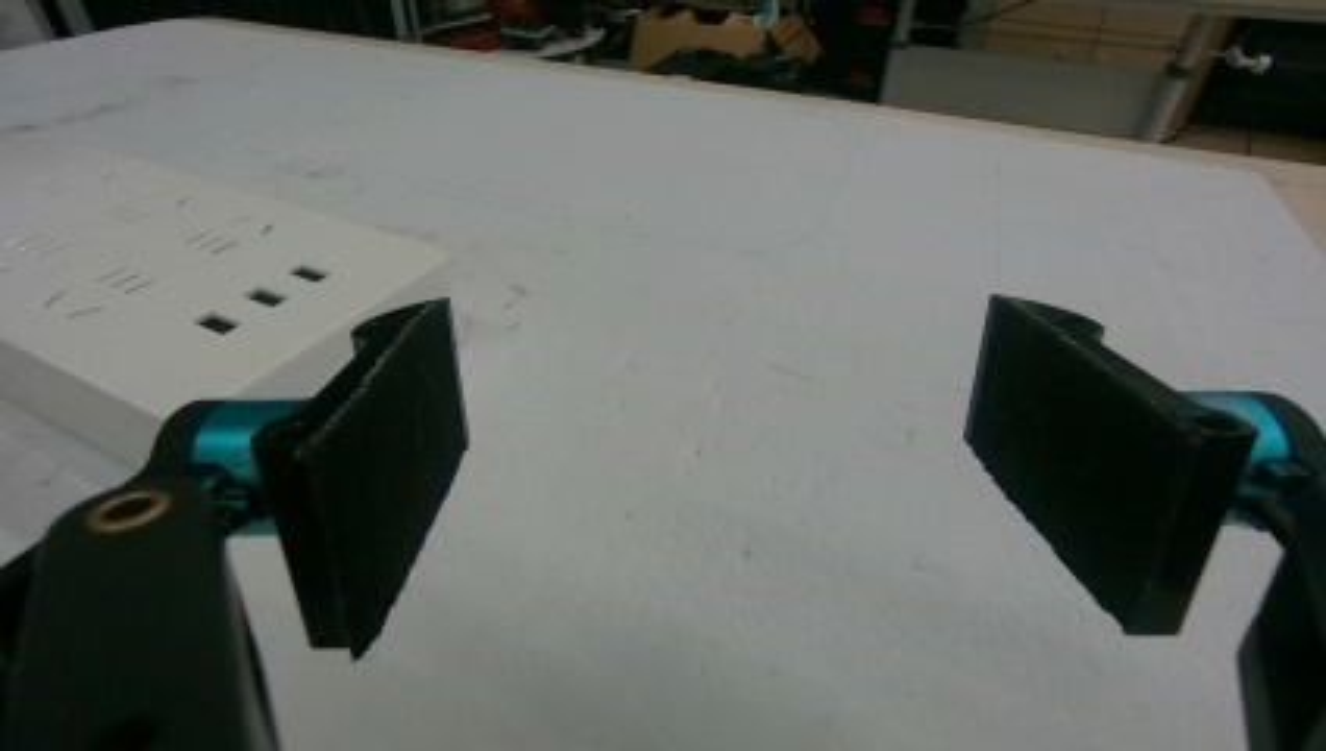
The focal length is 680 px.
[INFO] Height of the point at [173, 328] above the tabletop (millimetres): 31
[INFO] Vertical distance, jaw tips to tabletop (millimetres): 52
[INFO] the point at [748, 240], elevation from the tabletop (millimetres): 0
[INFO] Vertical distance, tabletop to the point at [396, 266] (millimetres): 31
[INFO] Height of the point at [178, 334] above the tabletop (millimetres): 31
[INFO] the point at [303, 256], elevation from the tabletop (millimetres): 31
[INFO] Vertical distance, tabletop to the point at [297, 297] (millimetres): 31
